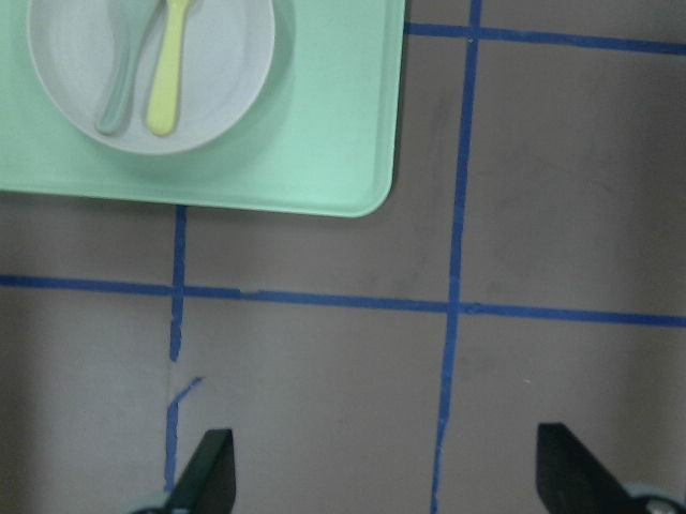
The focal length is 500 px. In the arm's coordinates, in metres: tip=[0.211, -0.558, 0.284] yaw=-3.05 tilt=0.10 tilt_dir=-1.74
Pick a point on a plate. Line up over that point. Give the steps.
Plate: at (72, 32)
Spot straight below the gripper: (354, 320)
Error right in the image ≈ -0.231 m
Error up in the image ≈ 0.251 m
Image right, in the arm's axes = (cos(yaw), sin(yaw)) = (cos(-3.05), sin(-3.05)) = (-0.996, -0.091)
Image up, in the arm's axes = (-sin(yaw), cos(yaw)) = (0.091, -0.996)
Move = error right * image right + error up * image up = -0.231 * (-0.996, -0.091) + 0.251 * (0.091, -0.996) = (0.253, -0.229) m
Target = tip + move = (0.211, -0.558) + (0.253, -0.229) = (0.464, -0.787) m
Length of the move = sqrt(0.253^2 + (-0.229)^2) = 0.341 m
Lined up to begin with (within 0.02 m)? 0.341 >= 0.02, so no
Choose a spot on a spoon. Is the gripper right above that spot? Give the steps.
Spoon: at (142, 16)
Spot straight below the gripper: (354, 320)
Error right in the image ≈ -0.169 m
Error up in the image ≈ 0.260 m
Image right, in the arm's axes = (cos(yaw), sin(yaw)) = (cos(-3.05), sin(-3.05)) = (-0.996, -0.091)
Image up, in the arm's axes = (-sin(yaw), cos(yaw)) = (0.091, -0.996)
Move = error right * image right + error up * image up = -0.169 * (-0.996, -0.091) + 0.260 * (0.091, -0.996) = (0.192, -0.244) m
Target = tip + move = (0.211, -0.558) + (0.192, -0.244) = (0.403, -0.802) m
Length of the move = sqrt(0.192^2 + (-0.244)^2) = 0.310 m
Lined up (within 0.02 m)? 0.310 >= 0.02, so no
